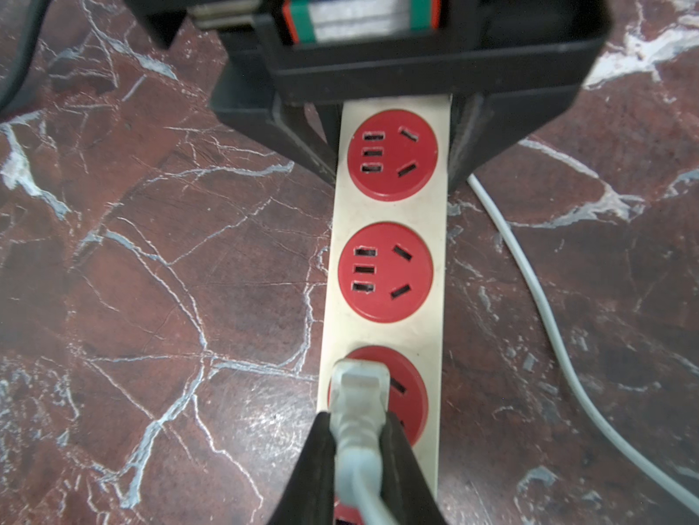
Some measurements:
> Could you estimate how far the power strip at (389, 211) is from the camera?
Approximately 0.119 m
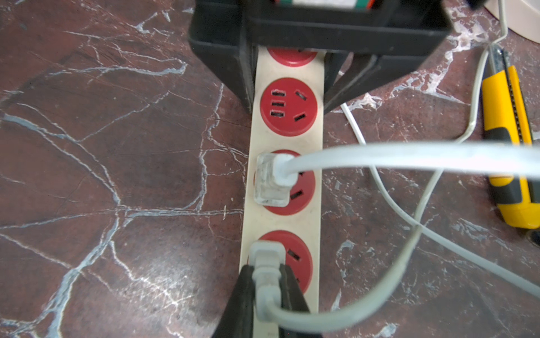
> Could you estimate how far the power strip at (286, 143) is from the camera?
Approximately 0.115 m
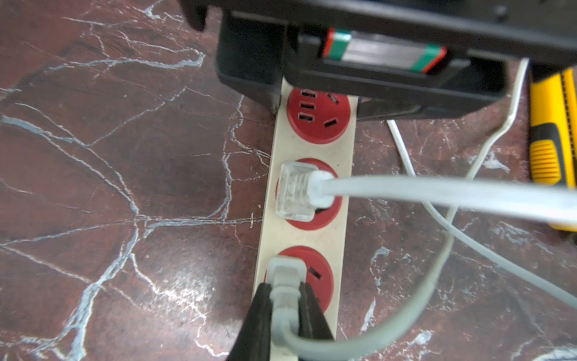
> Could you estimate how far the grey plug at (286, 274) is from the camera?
Approximately 0.093 m
